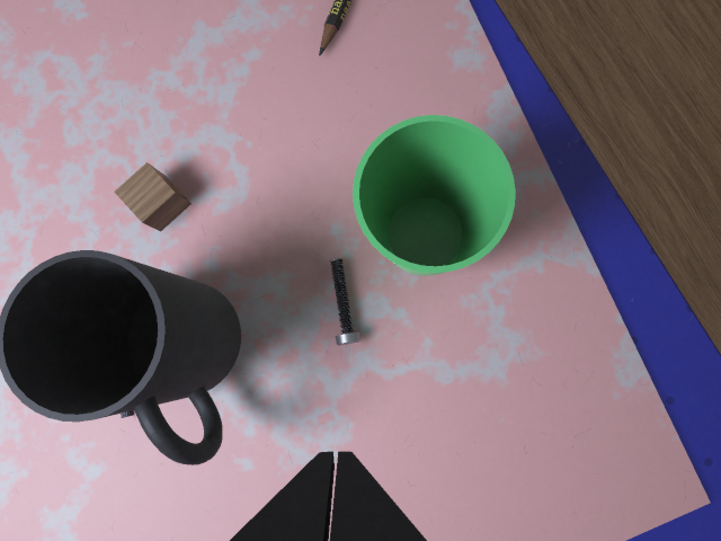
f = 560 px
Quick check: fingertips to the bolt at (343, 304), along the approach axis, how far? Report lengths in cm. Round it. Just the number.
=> 21
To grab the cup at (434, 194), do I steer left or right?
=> right
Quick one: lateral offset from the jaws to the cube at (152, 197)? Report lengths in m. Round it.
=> 0.13 to the left
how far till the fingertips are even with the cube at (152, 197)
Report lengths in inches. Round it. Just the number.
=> 9
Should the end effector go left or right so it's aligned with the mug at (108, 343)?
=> left
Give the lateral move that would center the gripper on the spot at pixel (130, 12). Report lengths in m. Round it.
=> 0.16 to the left
